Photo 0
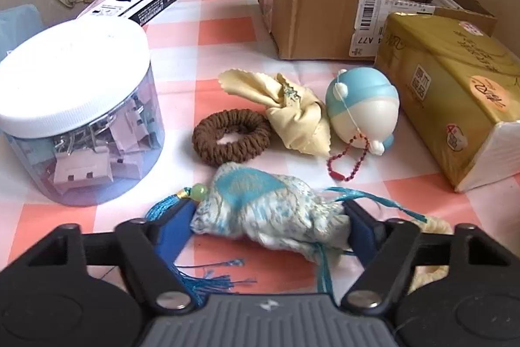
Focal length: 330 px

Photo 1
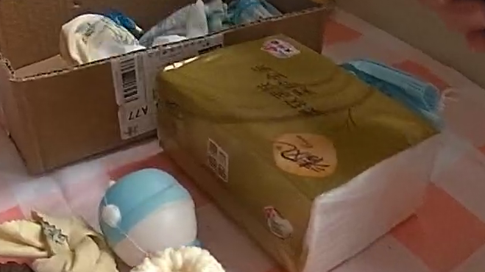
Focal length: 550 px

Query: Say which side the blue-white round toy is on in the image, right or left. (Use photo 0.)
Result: Right
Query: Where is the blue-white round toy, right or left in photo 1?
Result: Left
